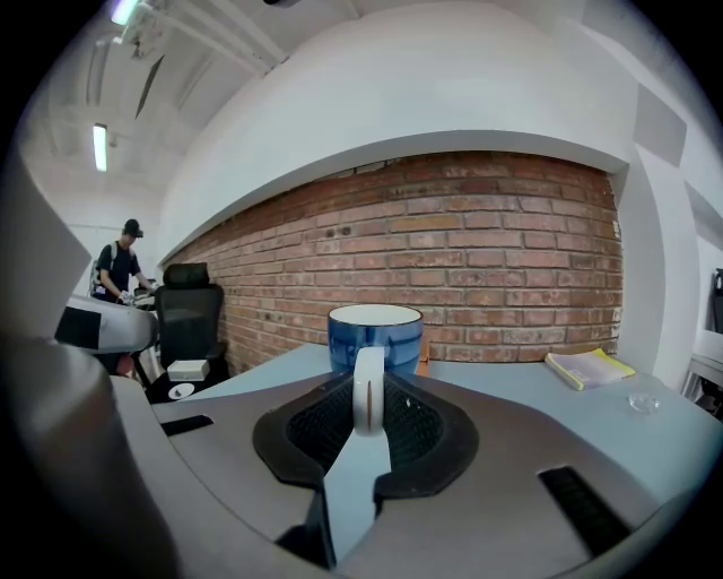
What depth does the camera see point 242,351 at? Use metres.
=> Close to 0.902 metres.
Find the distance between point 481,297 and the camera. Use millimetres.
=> 448 millimetres.
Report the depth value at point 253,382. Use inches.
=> That's 14.3 inches.
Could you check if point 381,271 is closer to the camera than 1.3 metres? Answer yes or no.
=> yes
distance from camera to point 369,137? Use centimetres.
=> I'd say 40.7 centimetres.
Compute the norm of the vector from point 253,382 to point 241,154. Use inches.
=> Estimated: 43.5 inches.
